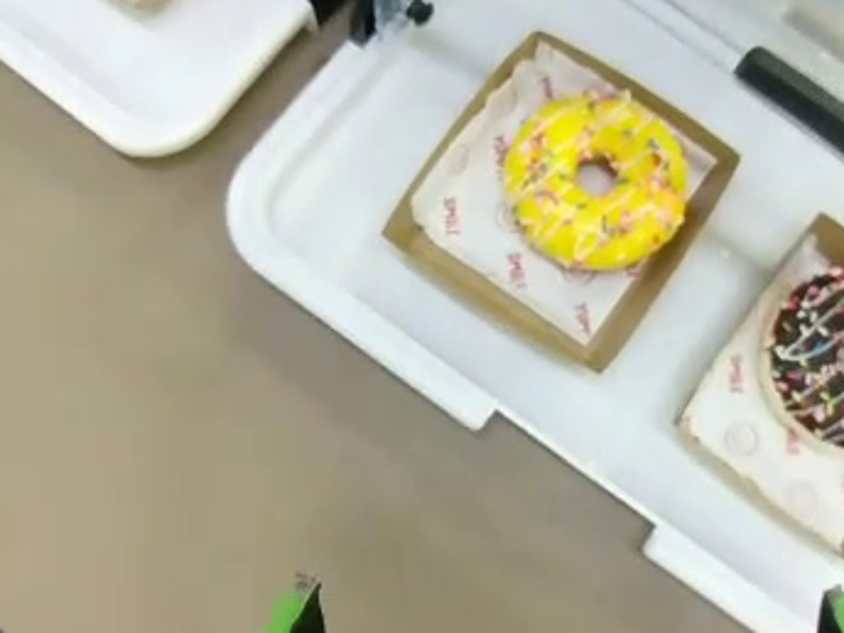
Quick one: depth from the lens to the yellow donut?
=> 432 millimeters
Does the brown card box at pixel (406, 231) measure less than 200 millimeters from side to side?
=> Yes
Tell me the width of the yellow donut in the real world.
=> 91 millimeters
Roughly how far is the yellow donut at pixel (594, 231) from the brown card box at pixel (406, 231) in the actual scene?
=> 94 millimeters
